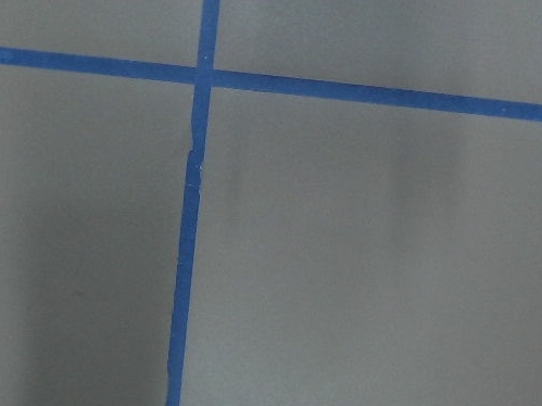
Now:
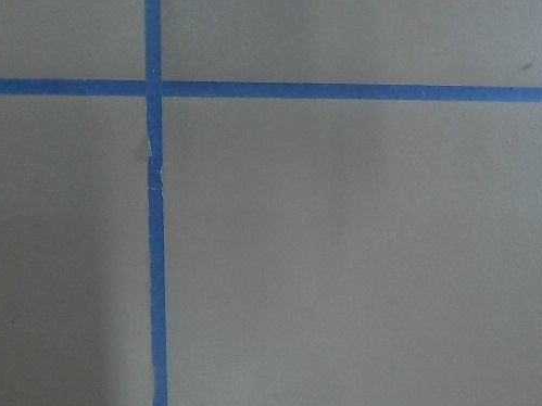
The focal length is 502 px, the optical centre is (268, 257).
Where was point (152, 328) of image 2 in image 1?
[172, 334]
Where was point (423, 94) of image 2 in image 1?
[503, 111]
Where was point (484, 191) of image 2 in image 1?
out of view
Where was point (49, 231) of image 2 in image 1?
[76, 218]
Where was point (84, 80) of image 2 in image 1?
[131, 62]
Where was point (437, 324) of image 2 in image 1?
[487, 371]
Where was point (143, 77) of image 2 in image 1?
[194, 64]
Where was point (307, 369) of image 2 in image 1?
[334, 402]
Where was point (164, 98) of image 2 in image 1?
[213, 88]
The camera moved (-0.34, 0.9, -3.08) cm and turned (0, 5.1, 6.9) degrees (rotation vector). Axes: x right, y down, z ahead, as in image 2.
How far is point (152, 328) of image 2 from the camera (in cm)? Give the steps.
Match in image 1: (172, 334)
Lens distortion: small
Without the rotation = (172, 334) rotated by (0, -5.1, -6.9) degrees = (135, 350)
Shift in y = 350 - 328 = 22 px
Pixels from centre = 350 - 257 = 93 px
Depth = (focal length * move down - pixels from centre * move ahead) / shift = (502 * 0.9 - 93 * (-3.08)) / 22 = (451.8 - (-286.44)) / 22 = 738.24 / 22 = 33.6 cm
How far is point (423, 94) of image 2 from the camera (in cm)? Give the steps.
Match in image 1: (503, 111)
Lens distortion: small
Without the rotation = (503, 111) rotated by (0, -5.1, -6.9) degrees = (432, 92)
Shift in x = 432 - 423 = 9 px, too small to triangulate
Estimated depth: about 34.2 cm
